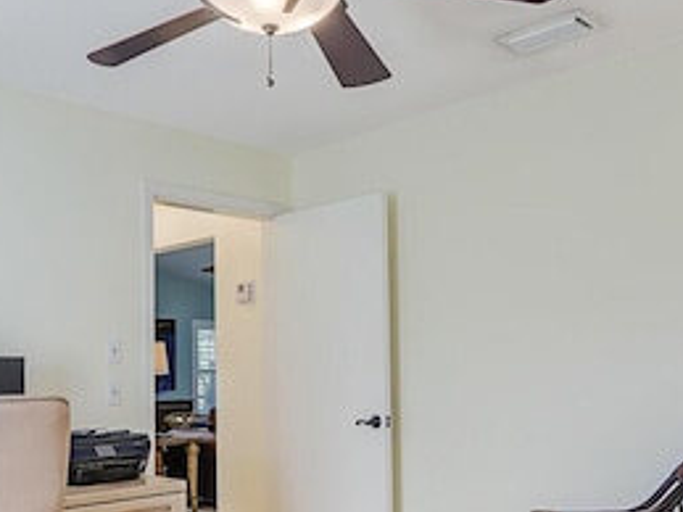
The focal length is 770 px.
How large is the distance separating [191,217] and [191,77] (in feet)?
8.08

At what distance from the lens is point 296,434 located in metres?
4.02

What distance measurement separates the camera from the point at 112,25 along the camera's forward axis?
2.78 meters

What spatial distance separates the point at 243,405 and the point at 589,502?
223 cm

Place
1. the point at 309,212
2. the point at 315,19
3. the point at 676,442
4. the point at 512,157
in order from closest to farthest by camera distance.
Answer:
the point at 315,19 → the point at 676,442 → the point at 512,157 → the point at 309,212

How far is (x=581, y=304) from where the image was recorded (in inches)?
124

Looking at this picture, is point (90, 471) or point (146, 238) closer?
point (90, 471)

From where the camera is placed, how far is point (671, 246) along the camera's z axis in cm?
291

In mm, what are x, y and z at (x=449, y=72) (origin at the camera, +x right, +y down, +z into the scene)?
(454, -745, 3281)

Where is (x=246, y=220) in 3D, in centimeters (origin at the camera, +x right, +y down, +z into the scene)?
(-55, -19, 458)

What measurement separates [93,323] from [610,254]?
225 cm

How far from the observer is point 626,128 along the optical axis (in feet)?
10.1

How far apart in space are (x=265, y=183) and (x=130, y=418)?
58.6 inches

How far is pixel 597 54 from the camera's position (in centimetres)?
312

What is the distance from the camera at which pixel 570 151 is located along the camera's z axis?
3.25 metres

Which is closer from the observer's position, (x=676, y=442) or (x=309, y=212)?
(x=676, y=442)

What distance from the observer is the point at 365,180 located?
4.07 m

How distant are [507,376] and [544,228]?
0.66m

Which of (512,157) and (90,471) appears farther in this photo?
(512,157)

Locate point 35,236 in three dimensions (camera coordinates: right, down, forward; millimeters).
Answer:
(-1302, -70, 3350)

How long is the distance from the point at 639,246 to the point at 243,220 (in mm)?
2390

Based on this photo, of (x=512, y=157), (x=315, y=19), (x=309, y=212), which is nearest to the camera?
(x=315, y=19)

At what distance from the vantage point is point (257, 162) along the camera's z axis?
4.28 metres
